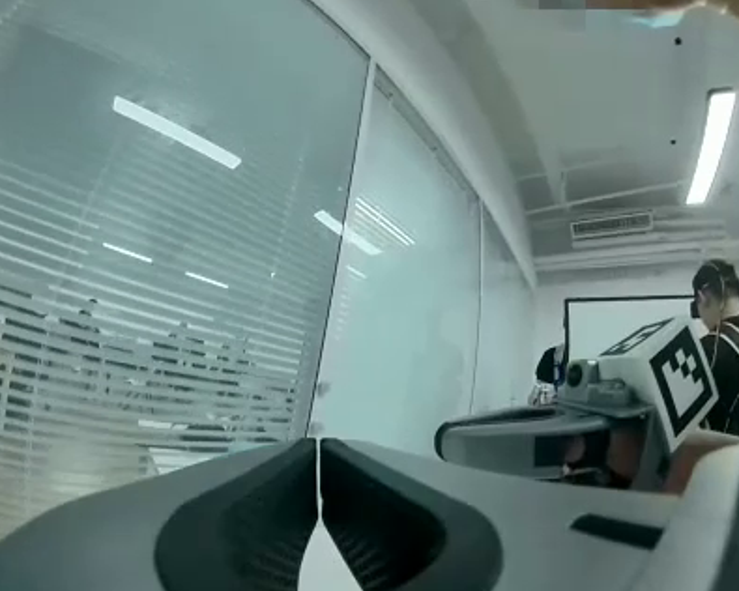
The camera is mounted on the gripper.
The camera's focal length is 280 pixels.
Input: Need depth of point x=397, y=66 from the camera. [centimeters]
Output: That's 113.8 centimeters.
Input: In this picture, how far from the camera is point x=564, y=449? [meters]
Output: Depth: 0.148 meters.
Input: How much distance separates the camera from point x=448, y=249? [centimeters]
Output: Around 121.9 centimeters.
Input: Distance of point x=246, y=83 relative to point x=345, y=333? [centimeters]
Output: ~62.3 centimeters
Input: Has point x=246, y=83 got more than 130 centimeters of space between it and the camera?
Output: Nope.
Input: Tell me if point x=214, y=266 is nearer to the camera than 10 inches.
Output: Nope.
